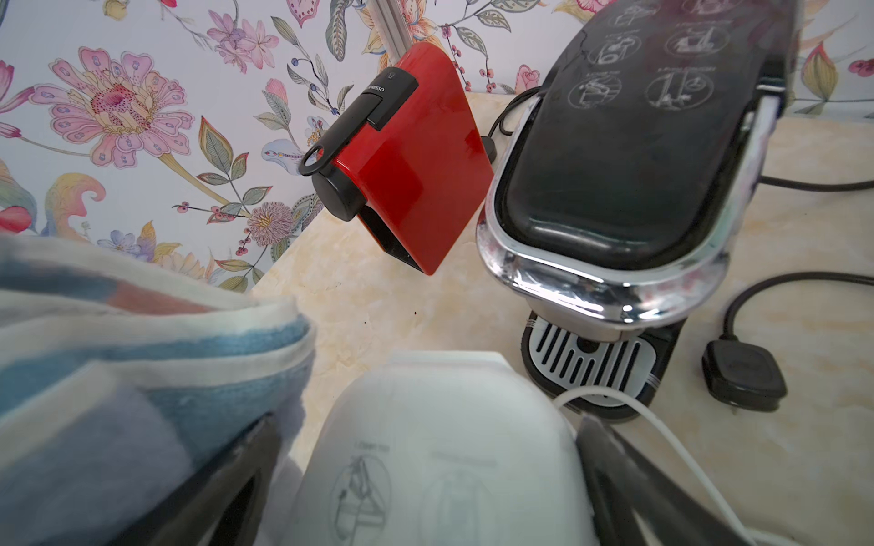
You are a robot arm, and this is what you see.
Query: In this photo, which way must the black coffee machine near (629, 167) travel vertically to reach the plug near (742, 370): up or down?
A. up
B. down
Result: B.
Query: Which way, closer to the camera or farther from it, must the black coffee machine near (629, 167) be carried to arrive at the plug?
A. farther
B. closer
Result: A.
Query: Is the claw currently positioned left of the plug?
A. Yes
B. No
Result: A.
